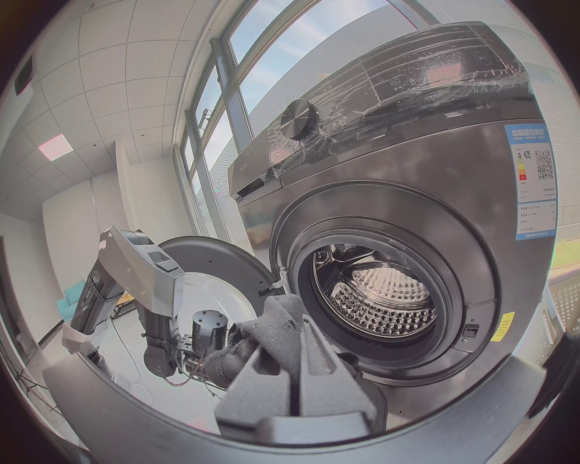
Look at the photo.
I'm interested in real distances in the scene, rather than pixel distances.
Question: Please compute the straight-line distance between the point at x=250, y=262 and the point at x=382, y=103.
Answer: about 36.9 centimetres

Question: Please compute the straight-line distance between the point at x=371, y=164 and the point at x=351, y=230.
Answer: about 9.5 centimetres

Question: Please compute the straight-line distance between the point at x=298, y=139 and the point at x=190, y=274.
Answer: about 36.5 centimetres

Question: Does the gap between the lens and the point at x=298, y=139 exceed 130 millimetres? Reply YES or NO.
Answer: YES

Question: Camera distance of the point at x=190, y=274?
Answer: about 32.9 centimetres

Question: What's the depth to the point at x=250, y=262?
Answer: about 36.2 centimetres

